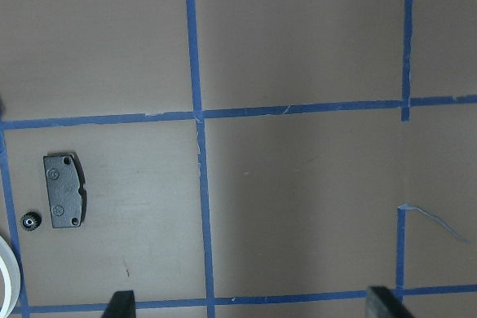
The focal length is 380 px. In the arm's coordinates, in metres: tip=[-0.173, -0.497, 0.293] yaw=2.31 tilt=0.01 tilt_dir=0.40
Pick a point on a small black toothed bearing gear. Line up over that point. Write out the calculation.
Small black toothed bearing gear: pixel (30, 221)
Going straight down, the gripper lands at: (231, 178)
Gap right in the picture ≈ -0.246 m
Gap up in the picture ≈ -0.047 m
Picture right, in the arm's axes = (cos(yaw), sin(yaw)) = (cos(2.31), sin(2.31)) = (-0.674, 0.739)
Picture up, in the arm's axes = (-sin(yaw), cos(yaw)) = (-0.739, -0.674)
Move = gap right × picture right + gap up × picture up = -0.246 × (-0.674, 0.739) + (-0.047) × (-0.739, -0.674) = (0.201, -0.150) m
New position = tip + move = (-0.173, -0.497) + (0.201, -0.150) = (0.028, -0.647) m
Distance to move = √(0.201² + (-0.150)²) = 0.251 m
Lined up already (within 0.02 m)? 0.251 ≥ 0.02, so no
